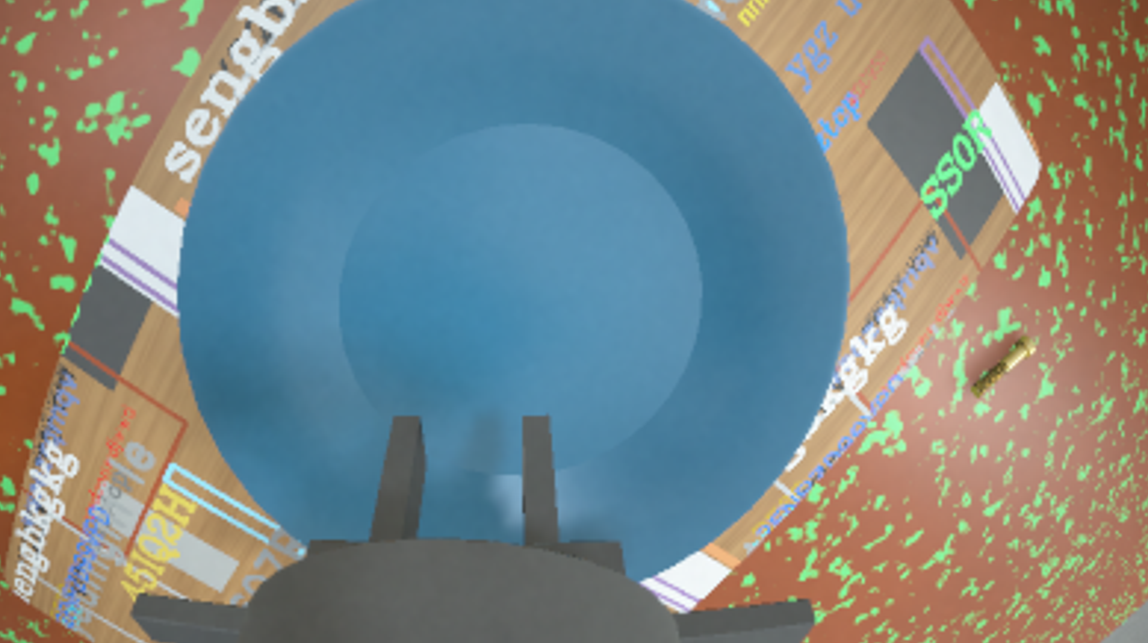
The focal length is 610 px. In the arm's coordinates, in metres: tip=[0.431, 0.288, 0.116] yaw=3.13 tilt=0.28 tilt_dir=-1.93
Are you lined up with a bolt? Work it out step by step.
Bolt: at (993, 373)
Spot straight below the gripper: (467, 378)
Gap right in the image ≈ 0.216 m
Gap up in the image ≈ -0.009 m
Image right, in the arm's axes = (cos(yaw), sin(yaw)) = (cos(3.13), sin(3.13)) = (-1.000, 0.012)
Image up, in the arm's axes = (-sin(yaw), cos(yaw)) = (-0.012, -1.000)
Move = gap right · image right + gap up · image up = 0.216 · (-1.000, 0.012) + (-0.009) · (-0.012, -1.000) = (-0.216, 0.012) m
Target = tip + move = (0.431, 0.288) + (-0.216, 0.012) = (0.215, 0.300) m
Distance to move = √((-0.216)² + 0.012²) = 0.216 m
Lined up (within 0.02 m)? 0.216 ≥ 0.02, so no
